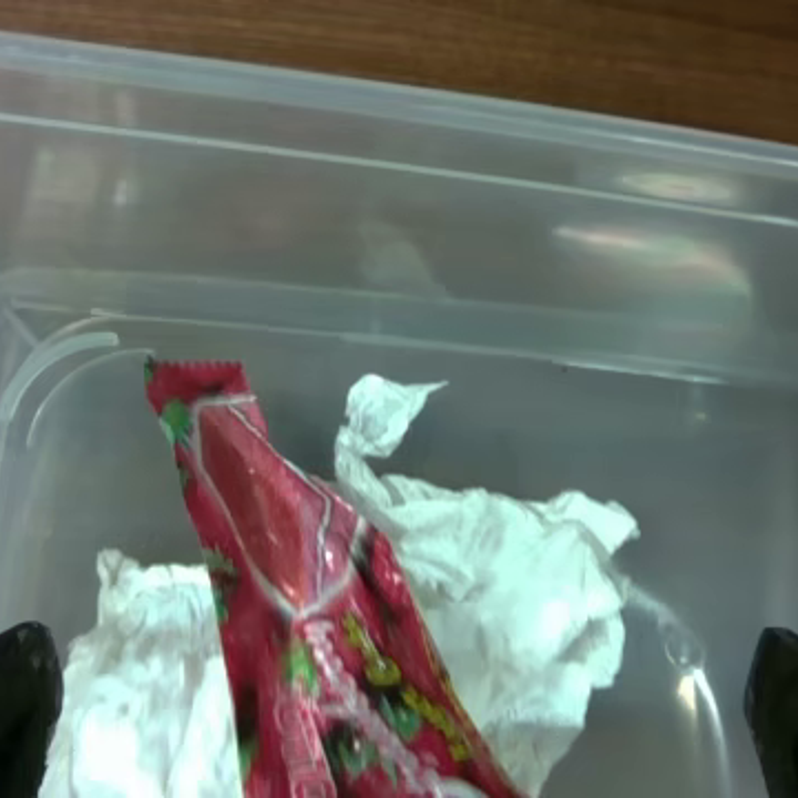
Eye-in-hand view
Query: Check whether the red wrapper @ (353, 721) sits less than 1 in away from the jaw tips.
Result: No
